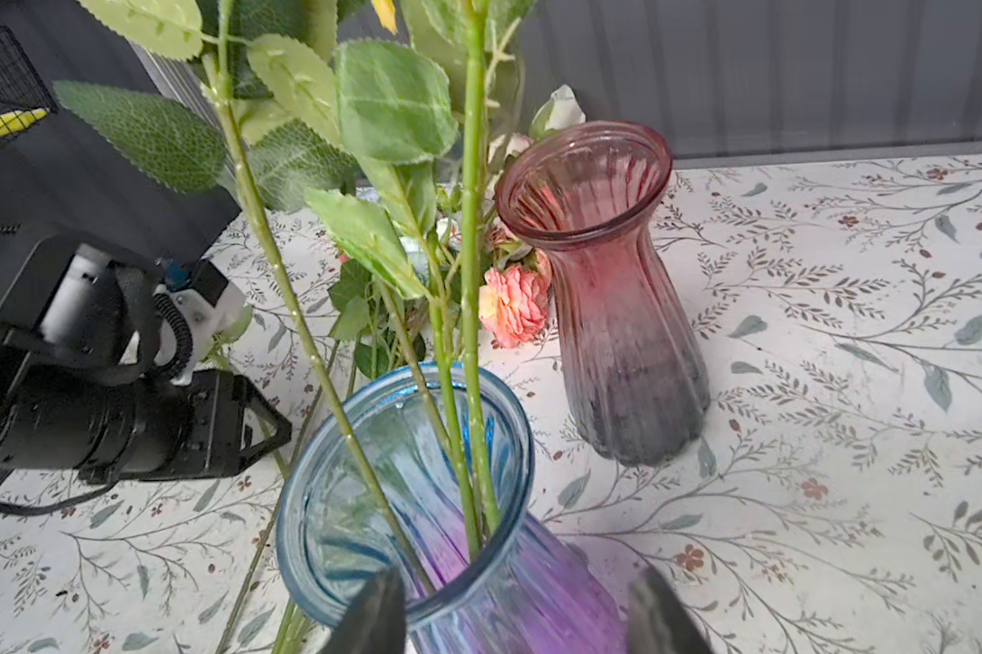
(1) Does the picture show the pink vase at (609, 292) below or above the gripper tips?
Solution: above
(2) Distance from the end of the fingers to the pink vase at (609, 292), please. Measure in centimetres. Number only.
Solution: 25.9
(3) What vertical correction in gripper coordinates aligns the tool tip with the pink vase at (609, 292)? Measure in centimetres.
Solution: down by 8.5
